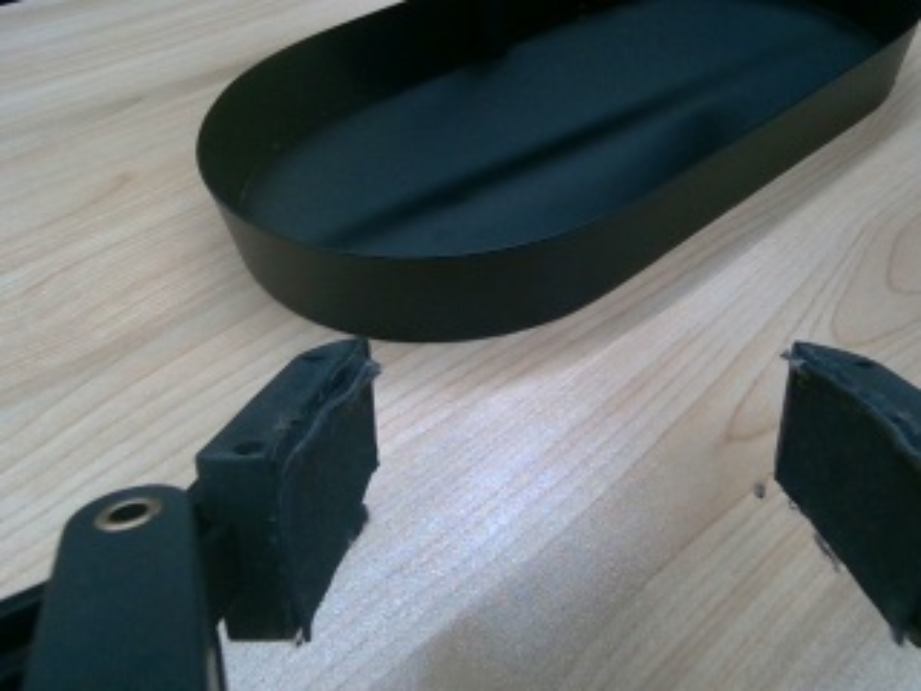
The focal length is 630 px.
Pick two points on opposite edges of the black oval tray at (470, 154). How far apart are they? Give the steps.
Physical size ≈ 18.7 cm
Edges: (200, 169), (787, 169)
Size in the image = 787 - 200 = 587 px
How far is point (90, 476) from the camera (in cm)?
14.8
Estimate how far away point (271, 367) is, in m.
0.168
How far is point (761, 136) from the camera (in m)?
0.189
